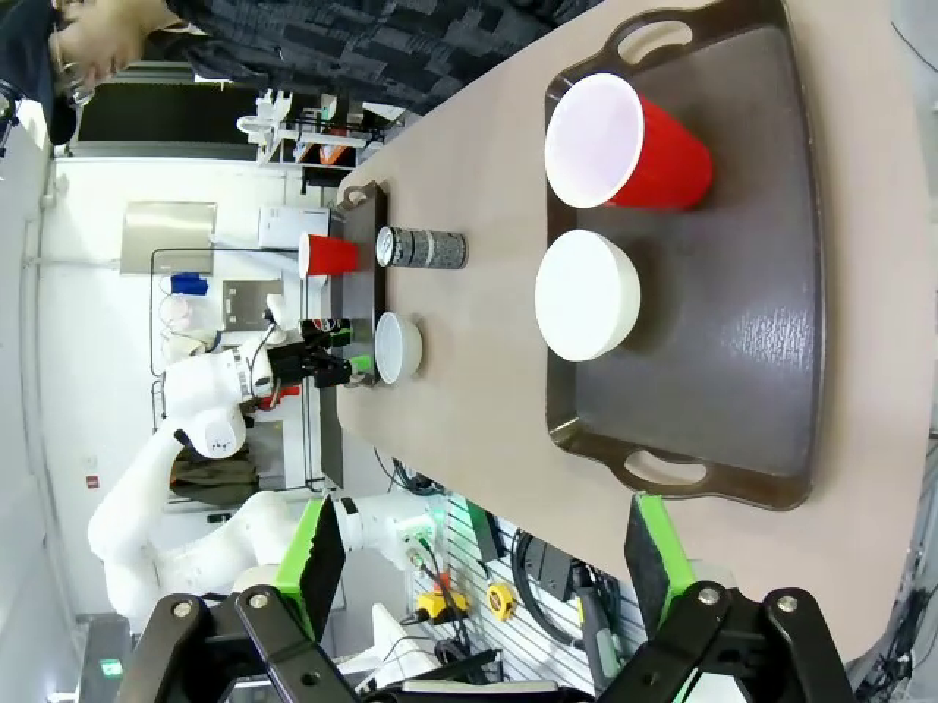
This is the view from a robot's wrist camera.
Query: Ignore everything else; how wide is the can @ <399, 248>? Tell me briefly.
Result: The can @ <399, 248>: about 5.0 cm.
Query: Distance, the white bowl @ <588, 292> to the can @ <399, 248>? Tell me briefly.
Result: Close to 30.3 cm.
Query: The red cup @ <617, 150> or the can @ <399, 248>, farther from camera? Tell me briefly.
Result: That's the can.
Query: How far does the white bowl @ <588, 292> lie from the point of view of this shot? Tell me briefly.
Result: That's 43.3 cm.
Query: How long do you think the can @ <399, 248> is? Tell me briefly.
Result: 12.1 cm or so.
